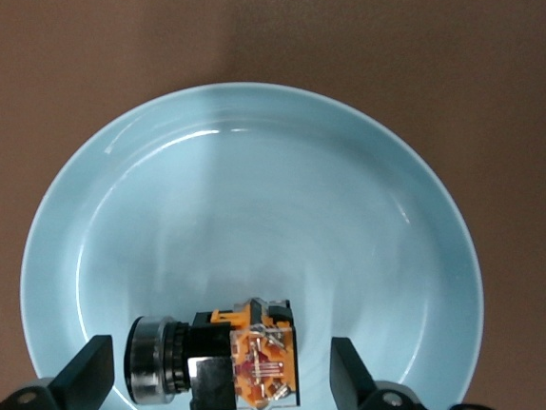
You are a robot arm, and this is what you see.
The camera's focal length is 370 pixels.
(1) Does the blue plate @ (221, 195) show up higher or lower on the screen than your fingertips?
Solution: higher
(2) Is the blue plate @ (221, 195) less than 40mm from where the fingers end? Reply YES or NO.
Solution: NO
